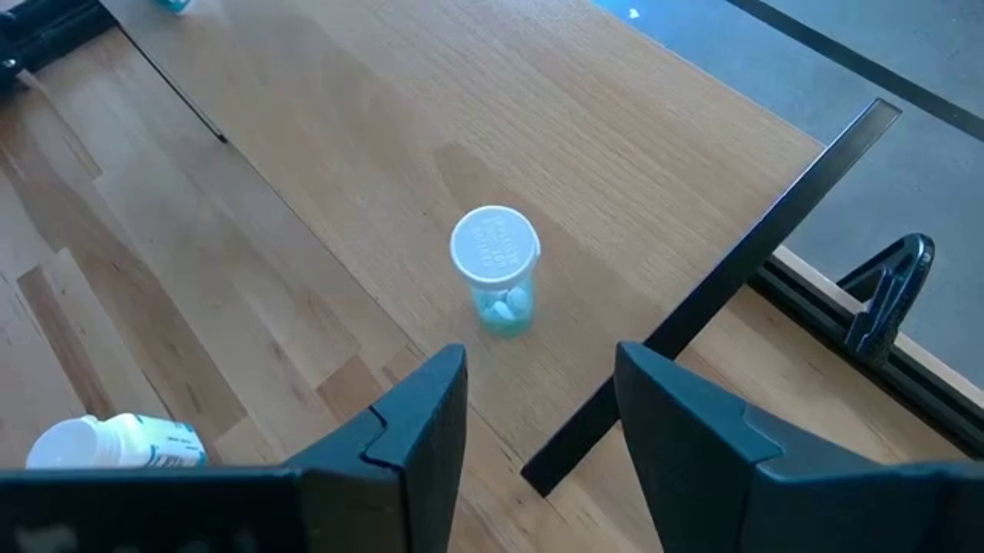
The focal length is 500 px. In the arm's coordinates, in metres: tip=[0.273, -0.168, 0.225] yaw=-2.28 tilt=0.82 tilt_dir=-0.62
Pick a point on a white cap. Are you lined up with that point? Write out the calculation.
White cap: at (495, 245)
Where the gripper would land if lowered vertically: (550, 429)
Error right in the image ≈ -0.014 m
Error up in the image ≈ 0.045 m
Image right, in the arm's axes = (cos(yaw), sin(yaw)) = (cos(-2.28), sin(-2.28)) = (-0.651, -0.759)
Image up, in the arm's axes = (-sin(yaw), cos(yaw)) = (0.759, -0.651)
Move = error right × image right + error up × image up = -0.014 × (-0.651, -0.759) + 0.045 × (0.759, -0.651) = (0.043, -0.019) m
New position = tip + move = (0.273, -0.168) + (0.043, -0.019) = (0.316, -0.187) m
Length of the move = √(0.043² + (-0.019)²) = 0.047 m
Lined up (within 0.02 m)? 0.047 ≥ 0.02, so no
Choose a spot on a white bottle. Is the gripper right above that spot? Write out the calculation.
White bottle: at (116, 443)
Where the gripper would land if lowered vertically: (550, 429)
Error right in the image ≈ -0.237 m
Error up in the image ≈ 0.006 m (measured in the arm's xy plane; from this camera angle, the point appears below the landing spot)
Image right, in the arm's axes = (cos(yaw), sin(yaw)) = (cos(-2.28), sin(-2.28)) = (-0.651, -0.759)
Image up, in the arm's axes = (-sin(yaw), cos(yaw)) = (0.759, -0.651)
Move = error right × image right + error up × image up = -0.237 × (-0.651, -0.759) + 0.006 × (0.759, -0.651) = (0.159, 0.176) m
New position = tip + move = (0.273, -0.168) + (0.159, 0.176) = (0.432, 0.008) m
Length of the move = √(0.159² + 0.176²) = 0.237 m
Lined up (within 0.02 m)? 0.237 ≥ 0.02, so no
